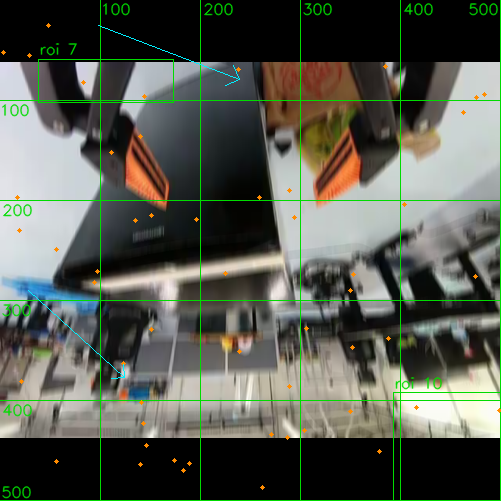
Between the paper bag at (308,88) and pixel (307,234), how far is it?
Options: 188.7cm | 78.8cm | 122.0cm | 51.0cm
122.0cm
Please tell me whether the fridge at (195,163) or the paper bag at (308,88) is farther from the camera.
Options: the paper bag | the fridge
the paper bag
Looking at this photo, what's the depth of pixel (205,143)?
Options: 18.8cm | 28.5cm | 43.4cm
43.4cm
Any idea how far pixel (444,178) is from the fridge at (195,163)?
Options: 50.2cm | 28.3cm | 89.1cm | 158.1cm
158.1cm
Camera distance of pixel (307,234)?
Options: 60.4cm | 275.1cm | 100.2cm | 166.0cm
166.0cm
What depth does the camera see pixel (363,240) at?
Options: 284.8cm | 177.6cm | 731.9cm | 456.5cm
177.6cm
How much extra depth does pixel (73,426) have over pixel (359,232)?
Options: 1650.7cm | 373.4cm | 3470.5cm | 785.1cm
373.4cm
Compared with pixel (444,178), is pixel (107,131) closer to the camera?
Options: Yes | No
Yes
